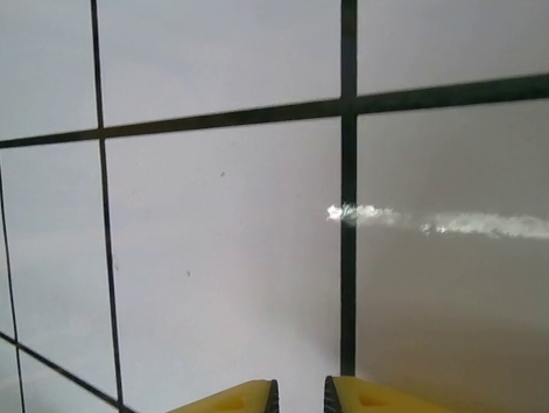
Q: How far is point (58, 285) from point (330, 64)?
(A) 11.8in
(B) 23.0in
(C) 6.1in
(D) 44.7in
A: (C) 6.1in
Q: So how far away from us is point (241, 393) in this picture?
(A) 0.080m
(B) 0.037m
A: (A) 0.080m
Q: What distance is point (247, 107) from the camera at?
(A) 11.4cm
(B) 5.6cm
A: (A) 11.4cm
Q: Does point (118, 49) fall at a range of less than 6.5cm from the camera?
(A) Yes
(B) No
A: (B) No
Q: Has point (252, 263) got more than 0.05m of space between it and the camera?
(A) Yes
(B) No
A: (A) Yes
